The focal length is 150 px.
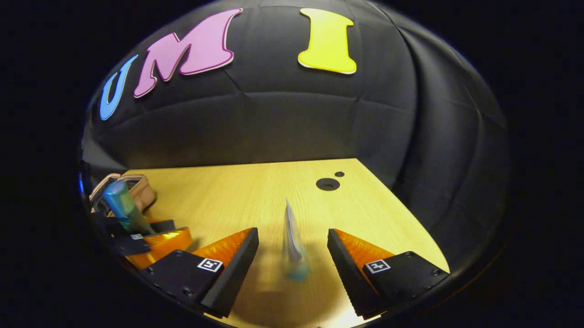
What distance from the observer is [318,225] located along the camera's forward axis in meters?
0.22

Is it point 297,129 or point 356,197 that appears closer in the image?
point 356,197

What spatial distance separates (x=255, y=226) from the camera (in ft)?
0.74

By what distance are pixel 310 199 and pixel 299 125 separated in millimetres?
225

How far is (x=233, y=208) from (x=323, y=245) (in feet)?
0.61

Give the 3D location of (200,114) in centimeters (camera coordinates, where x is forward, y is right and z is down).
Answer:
(31.5, -25.0, -16.8)

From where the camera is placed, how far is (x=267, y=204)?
0.28 meters

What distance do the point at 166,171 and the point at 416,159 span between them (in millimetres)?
984

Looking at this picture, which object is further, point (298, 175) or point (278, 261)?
point (298, 175)

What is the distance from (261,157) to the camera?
442 mm

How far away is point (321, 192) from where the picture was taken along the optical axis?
0.32m

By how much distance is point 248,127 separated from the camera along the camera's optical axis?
0.37 meters

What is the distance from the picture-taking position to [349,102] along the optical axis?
353 millimetres

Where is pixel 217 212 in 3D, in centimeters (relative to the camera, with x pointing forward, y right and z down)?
(25.3, -14.8, 9.9)

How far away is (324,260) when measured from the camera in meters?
0.16

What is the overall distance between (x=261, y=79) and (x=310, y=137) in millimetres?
228

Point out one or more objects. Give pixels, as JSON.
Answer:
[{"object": "blue bottle", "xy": [121, 205]}, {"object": "suitcase", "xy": [134, 191]}, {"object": "pale tube", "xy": [292, 246]}]

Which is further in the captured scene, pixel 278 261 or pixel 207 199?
pixel 207 199
